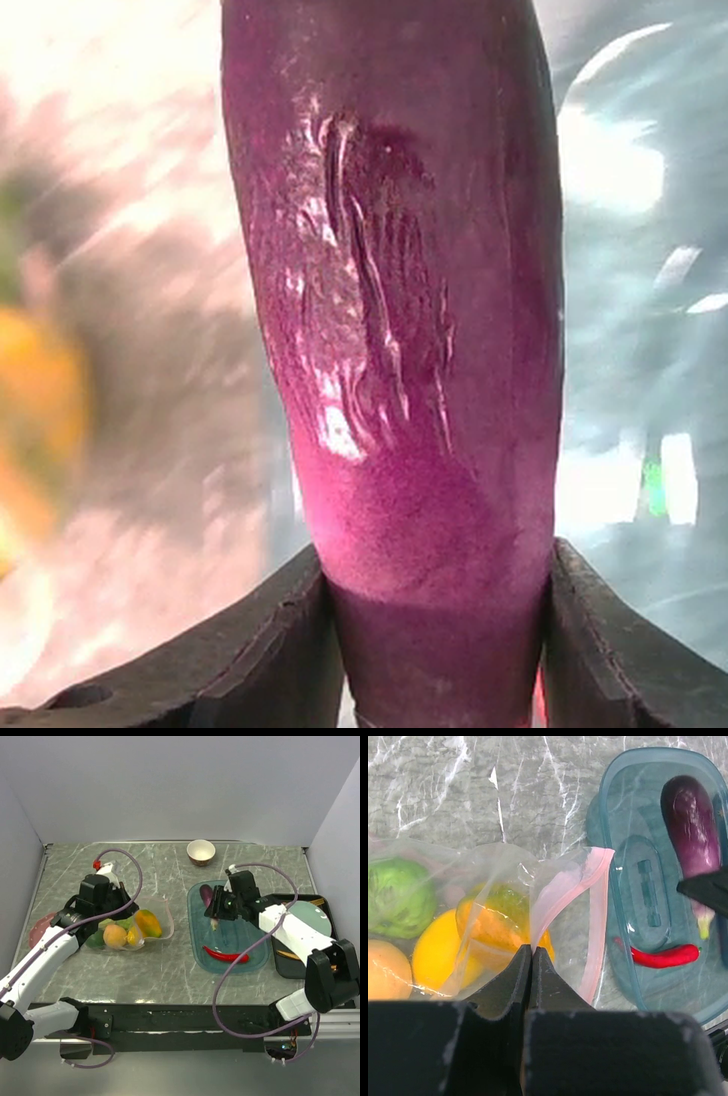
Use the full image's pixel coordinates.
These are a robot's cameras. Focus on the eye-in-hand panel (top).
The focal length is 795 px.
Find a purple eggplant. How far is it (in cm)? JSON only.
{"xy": [406, 277], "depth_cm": 9.5}
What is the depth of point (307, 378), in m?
0.102
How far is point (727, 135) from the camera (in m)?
0.215
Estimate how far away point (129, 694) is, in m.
0.075
